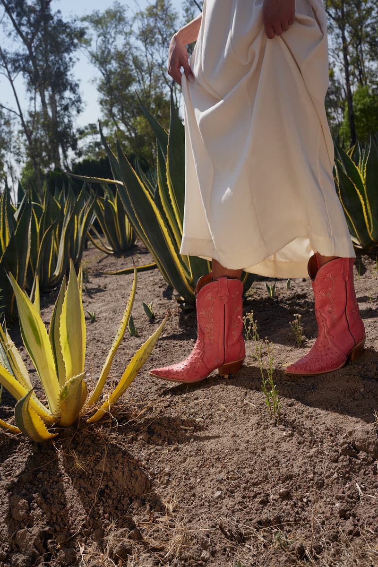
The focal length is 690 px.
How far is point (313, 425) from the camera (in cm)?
140.4
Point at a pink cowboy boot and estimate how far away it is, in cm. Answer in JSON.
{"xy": [333, 319], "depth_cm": 159.4}
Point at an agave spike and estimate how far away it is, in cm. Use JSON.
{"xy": [115, 345], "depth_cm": 150.9}
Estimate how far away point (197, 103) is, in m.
1.620
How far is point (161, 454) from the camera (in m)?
1.409
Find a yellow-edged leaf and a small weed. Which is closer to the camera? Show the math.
Yellow-edged leaf: at (37, 346), depth ≈ 143.4 cm
Small weed: at (263, 365), depth ≈ 170.0 cm
Comparison: 143.4 < 170.0
Answer: yellow-edged leaf
